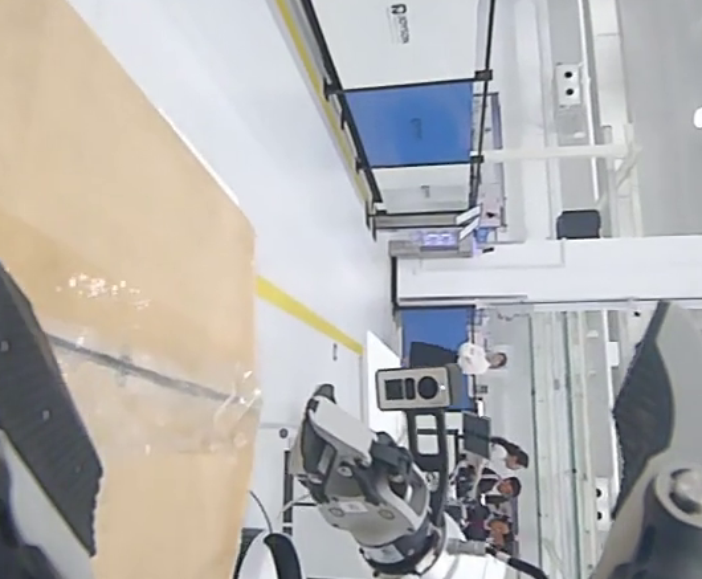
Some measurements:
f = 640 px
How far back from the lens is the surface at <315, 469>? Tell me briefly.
In this image, the depth of the surface at <315, 469> is roughly 42 centimeters.

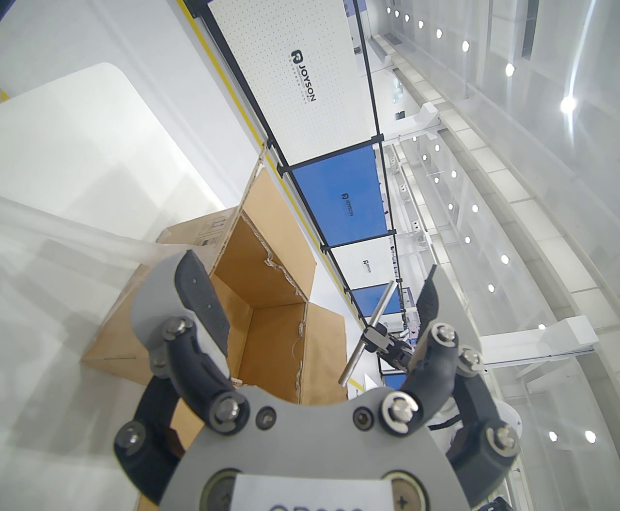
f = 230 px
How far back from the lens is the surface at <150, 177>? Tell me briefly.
In this image, the depth of the surface at <150, 177> is roughly 40 centimeters.

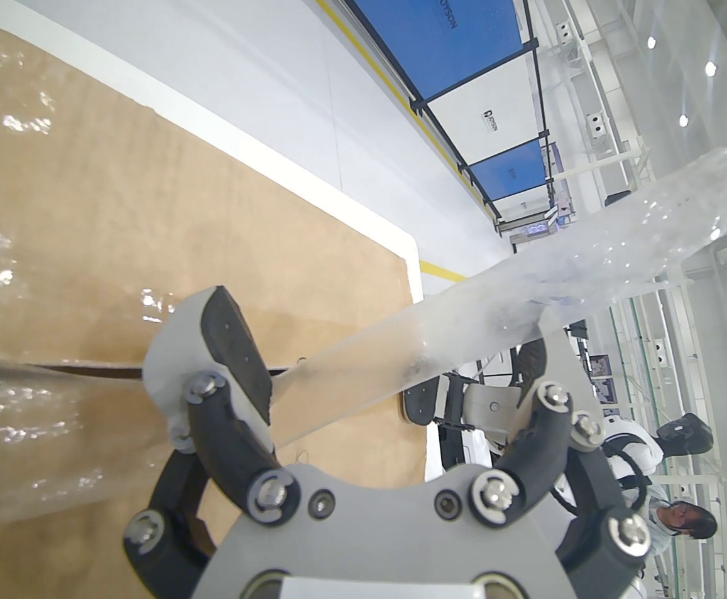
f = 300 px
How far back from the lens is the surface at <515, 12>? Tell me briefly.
In this image, the depth of the surface at <515, 12> is roughly 196 centimeters.

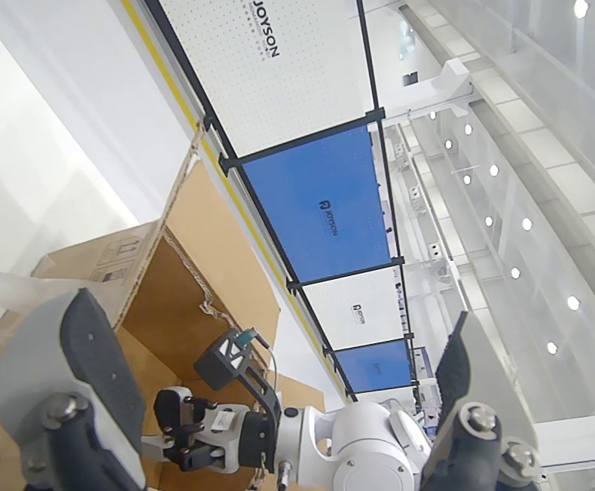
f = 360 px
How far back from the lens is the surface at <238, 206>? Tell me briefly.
In this image, the depth of the surface at <238, 206> is roughly 283 centimeters.

